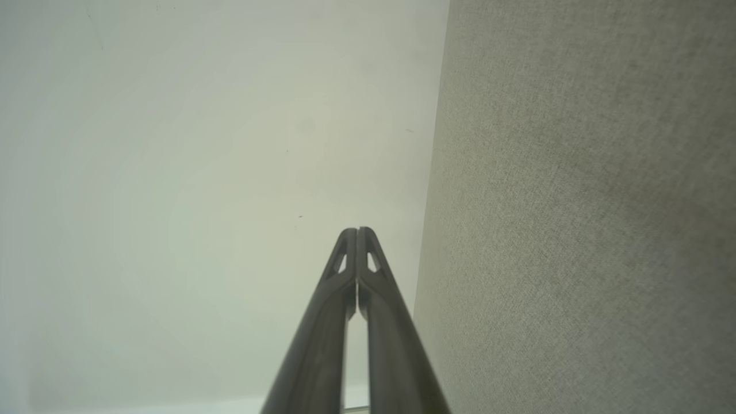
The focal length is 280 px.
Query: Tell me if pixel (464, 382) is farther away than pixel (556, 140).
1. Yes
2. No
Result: 1
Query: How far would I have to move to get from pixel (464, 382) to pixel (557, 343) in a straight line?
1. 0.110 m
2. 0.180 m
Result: 2
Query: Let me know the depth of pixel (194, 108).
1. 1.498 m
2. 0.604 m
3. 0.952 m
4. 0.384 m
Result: 4
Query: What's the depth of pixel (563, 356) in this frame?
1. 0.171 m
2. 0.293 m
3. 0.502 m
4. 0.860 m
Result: 1
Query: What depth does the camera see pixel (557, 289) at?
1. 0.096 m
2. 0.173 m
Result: 2
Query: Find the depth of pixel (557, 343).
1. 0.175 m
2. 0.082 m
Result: 1
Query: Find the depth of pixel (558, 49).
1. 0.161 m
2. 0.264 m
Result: 1
